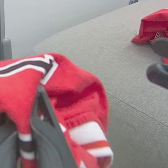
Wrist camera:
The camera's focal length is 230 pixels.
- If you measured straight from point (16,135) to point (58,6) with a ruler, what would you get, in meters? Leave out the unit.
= 0.998
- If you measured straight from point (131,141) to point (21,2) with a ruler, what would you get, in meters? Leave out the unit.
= 0.625
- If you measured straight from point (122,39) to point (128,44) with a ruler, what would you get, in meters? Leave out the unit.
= 0.028
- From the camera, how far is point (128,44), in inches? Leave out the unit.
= 23.3
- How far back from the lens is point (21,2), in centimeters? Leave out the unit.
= 81.1
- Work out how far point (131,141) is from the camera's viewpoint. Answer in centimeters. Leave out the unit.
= 45.0
